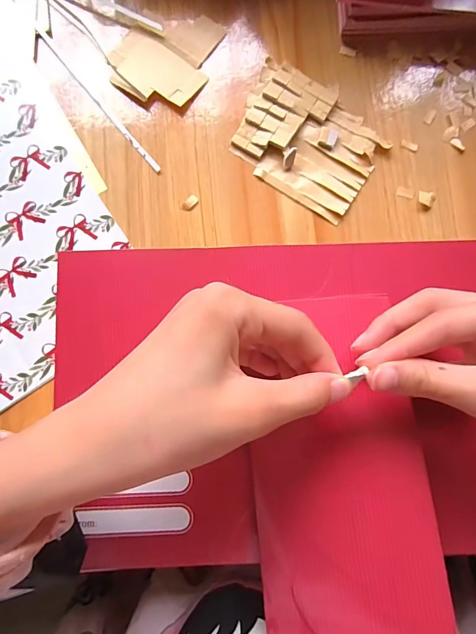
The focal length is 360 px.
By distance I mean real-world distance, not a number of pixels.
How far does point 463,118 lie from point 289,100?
0.359 feet

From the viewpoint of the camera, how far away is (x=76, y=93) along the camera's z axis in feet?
0.72

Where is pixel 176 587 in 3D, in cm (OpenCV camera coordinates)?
(-3.9, 17.3, 22.8)

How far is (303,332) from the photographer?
0.495 feet

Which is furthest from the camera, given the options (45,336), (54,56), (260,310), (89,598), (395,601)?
(89,598)

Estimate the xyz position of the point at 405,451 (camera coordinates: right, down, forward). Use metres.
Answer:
(0.084, 0.067, 0.178)

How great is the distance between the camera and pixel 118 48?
22.4 cm

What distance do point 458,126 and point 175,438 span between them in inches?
9.69

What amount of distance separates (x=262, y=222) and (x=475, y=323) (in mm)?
122

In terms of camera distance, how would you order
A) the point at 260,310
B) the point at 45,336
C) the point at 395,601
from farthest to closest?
1. the point at 45,336
2. the point at 395,601
3. the point at 260,310

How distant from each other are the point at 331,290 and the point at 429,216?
75 millimetres

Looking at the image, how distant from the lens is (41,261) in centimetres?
20.8

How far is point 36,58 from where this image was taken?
0.734 ft

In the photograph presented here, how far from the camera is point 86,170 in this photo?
215mm

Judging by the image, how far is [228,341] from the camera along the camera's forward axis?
13.2 cm

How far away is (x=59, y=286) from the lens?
0.676 ft

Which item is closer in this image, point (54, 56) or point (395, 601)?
point (395, 601)

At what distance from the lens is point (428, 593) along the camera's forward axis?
6.42 inches

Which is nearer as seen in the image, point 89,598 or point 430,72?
point 430,72

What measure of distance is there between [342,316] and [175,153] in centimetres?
14.0

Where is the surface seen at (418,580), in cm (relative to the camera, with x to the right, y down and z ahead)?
(8.4, 12.3, 16.6)

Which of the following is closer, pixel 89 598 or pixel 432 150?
pixel 432 150

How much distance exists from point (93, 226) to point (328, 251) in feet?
0.46
